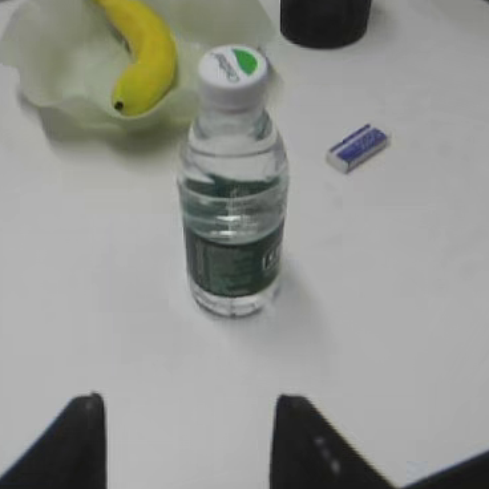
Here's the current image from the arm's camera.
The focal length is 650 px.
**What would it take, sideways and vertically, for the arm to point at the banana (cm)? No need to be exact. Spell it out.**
left by three centimetres, then up by three centimetres

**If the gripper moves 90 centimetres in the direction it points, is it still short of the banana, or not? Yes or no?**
no

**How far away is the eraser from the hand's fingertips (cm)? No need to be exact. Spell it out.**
forty-one centimetres

